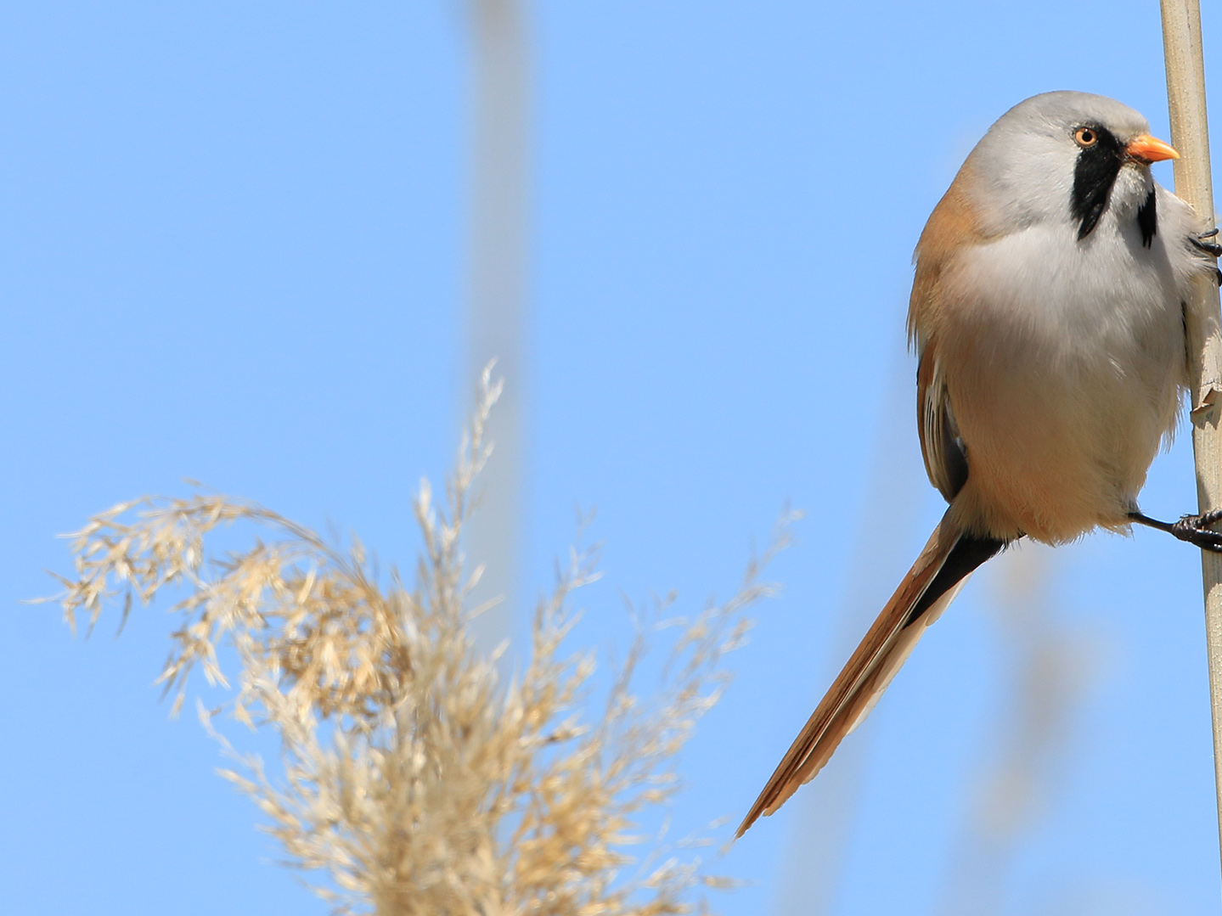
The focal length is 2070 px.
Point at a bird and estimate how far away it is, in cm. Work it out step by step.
Pixel: (1036, 365)
Edge pixels: (735, 834), (1134, 110)
Size in pixels = √((1134 − 735)² + (834 − 110)²) = 827 px
Actual size ≈ 14.3 cm
Distance from the camera = focal length × actual size / size in pixels = 2070 × 14.3 / 827 = 35.8 cm
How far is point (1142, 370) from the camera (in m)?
0.350
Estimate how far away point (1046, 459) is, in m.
0.369
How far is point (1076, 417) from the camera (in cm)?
35.8
